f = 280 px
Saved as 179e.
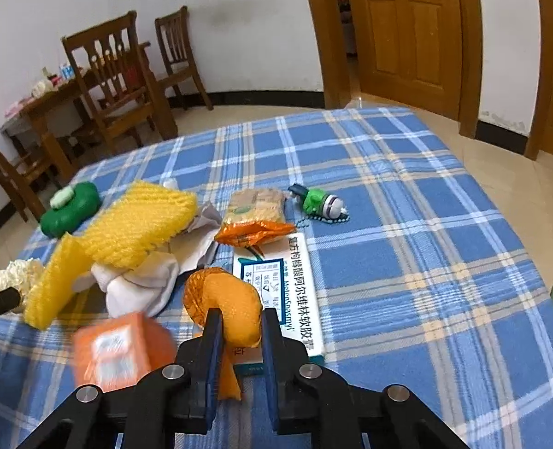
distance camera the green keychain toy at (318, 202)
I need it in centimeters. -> 21.6
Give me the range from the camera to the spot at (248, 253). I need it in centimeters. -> 18.5
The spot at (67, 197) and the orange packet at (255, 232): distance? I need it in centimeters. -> 26.7
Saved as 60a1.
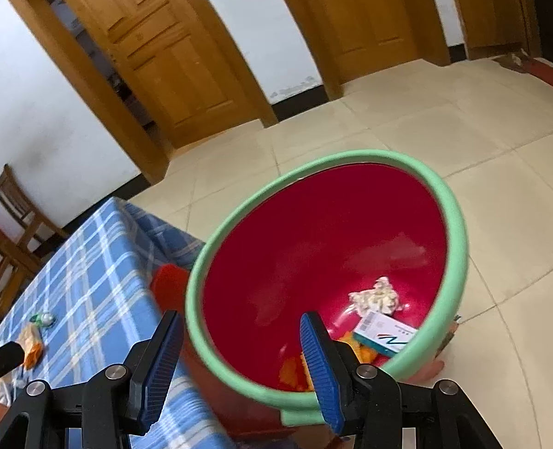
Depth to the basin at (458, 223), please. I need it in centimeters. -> 16.3
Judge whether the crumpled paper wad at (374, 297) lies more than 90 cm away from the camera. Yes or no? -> No.
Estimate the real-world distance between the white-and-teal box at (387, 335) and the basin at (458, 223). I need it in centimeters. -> 23.2
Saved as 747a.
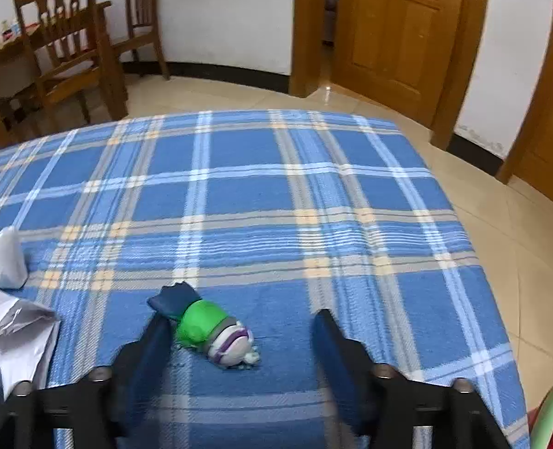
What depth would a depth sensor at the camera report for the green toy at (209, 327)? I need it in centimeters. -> 10.0
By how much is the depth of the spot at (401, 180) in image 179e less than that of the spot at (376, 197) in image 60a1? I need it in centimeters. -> 4.7
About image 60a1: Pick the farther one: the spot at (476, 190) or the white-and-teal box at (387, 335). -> spot at (476, 190)
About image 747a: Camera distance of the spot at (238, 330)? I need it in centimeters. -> 10.2
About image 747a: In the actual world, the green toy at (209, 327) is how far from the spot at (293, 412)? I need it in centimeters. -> 4.9
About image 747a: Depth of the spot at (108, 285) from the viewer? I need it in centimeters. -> 12.8
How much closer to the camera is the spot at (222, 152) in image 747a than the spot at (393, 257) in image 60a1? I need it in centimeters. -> 14.7
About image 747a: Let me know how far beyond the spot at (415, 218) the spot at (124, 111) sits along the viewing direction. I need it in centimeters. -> 117.7
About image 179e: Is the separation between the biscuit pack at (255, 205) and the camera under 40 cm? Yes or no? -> Yes.
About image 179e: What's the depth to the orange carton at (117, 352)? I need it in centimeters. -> 10.9
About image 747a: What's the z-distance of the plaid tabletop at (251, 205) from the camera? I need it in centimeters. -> 17.2
